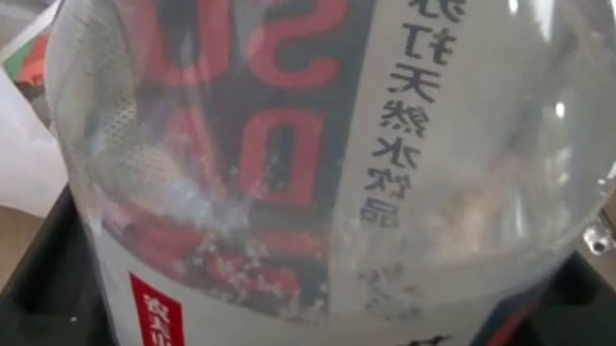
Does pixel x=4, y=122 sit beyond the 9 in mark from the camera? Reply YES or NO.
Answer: NO.
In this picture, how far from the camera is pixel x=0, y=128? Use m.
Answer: Roughly 0.191 m from the viewpoint.
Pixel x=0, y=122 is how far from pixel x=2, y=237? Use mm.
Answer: Close to 94 mm.
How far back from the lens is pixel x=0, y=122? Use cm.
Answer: About 18.9 cm from the camera.
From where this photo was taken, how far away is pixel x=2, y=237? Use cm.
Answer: Roughly 26.0 cm from the viewpoint.
